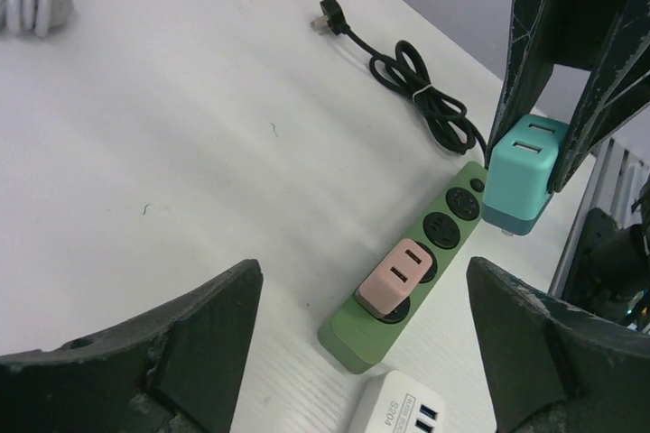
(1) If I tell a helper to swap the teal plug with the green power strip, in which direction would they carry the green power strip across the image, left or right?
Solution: Right
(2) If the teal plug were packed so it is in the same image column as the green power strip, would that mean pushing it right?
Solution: No
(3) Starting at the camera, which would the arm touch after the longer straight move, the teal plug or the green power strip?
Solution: The green power strip
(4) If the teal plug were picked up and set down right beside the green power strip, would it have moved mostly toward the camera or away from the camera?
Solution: Away from the camera
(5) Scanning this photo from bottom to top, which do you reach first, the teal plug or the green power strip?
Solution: The green power strip
